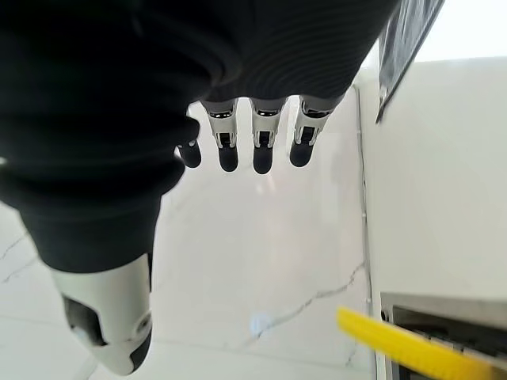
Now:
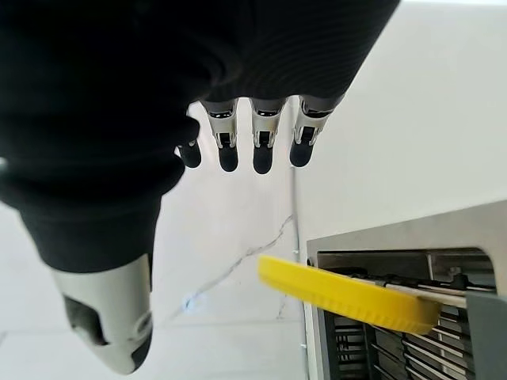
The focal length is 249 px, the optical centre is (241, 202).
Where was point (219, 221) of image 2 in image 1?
[290, 259]
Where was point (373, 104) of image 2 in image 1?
[451, 169]
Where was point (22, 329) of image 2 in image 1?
hidden
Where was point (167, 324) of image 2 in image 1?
[239, 351]
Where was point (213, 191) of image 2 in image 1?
[286, 232]
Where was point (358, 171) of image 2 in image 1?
[437, 228]
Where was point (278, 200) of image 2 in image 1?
[350, 245]
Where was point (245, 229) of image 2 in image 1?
[316, 271]
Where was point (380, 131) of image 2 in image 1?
[459, 196]
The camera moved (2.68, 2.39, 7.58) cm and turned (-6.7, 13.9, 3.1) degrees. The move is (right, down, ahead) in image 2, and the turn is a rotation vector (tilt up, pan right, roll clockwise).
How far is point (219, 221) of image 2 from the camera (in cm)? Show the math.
Same point in image 1: (290, 259)
Lens distortion: small
Corrected for the turn = (290, 259) rotated by (6.7, -13.9, -3.1) degrees = (231, 227)
Disparity in x = 231 - 219 = 12 px
Pixels from centre = 231 - 241 = -10 px
Depth = (focal length × move right - pixels from centre × move ahead) / disparity = (249 × 2.68 - (-10) × 7.58) / 12 = (667.32 - (-75.8)) / 12 = 743.12 / 12 = 61.9 cm
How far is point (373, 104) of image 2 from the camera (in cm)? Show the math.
Same point in image 1: (451, 169)
Lens distortion: small
Corrected for the turn = (451, 169) rotated by (6.7, -13.9, -3.1) degrees = (365, 137)
Disparity in y = 137 - 104 = 33 px
Pixels from centre = 137 - 202 = -65 px
Depth = (focal length × move down - pixels from centre × move ahead) / disparity = (249 × 2.39 - (-65) × 7.58) / 33 = (595.11 - (-492.7)) / 33 = 1087.81 / 33 = 33.0 cm
